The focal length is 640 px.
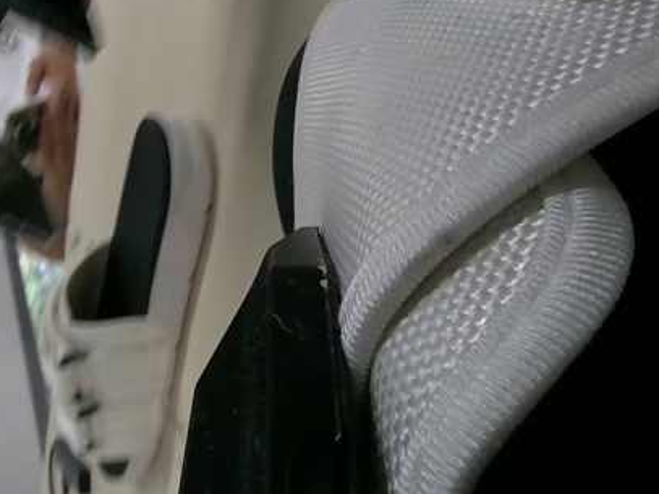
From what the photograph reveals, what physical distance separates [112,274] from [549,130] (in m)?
0.381

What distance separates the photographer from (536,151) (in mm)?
62

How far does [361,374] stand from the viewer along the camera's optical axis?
0.066m

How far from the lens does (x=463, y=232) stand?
0.210ft

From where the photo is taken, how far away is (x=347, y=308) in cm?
6.7

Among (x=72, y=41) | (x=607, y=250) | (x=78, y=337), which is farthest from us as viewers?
(x=78, y=337)

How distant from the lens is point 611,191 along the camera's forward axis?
63 millimetres

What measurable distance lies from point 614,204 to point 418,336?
0.074 feet

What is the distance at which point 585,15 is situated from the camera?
0.214 feet

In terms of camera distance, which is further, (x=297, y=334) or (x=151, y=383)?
(x=151, y=383)

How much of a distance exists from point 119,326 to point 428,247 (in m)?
0.321

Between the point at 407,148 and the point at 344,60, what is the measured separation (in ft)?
0.114

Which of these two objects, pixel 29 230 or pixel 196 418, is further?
pixel 29 230

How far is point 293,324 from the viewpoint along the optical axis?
65 millimetres

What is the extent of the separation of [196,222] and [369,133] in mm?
262

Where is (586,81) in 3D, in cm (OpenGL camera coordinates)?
(2.5, 1.6, -6.2)

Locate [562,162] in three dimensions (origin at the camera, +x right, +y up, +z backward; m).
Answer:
(0.022, 0.008, -0.062)

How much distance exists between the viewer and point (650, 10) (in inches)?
2.43

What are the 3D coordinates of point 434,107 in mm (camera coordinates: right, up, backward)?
(12, 16, -75)

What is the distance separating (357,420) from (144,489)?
0.452 metres

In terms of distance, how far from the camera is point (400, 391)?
0.206 feet

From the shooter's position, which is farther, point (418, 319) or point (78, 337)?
point (78, 337)

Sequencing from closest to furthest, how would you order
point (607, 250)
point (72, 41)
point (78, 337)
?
point (607, 250) < point (72, 41) < point (78, 337)
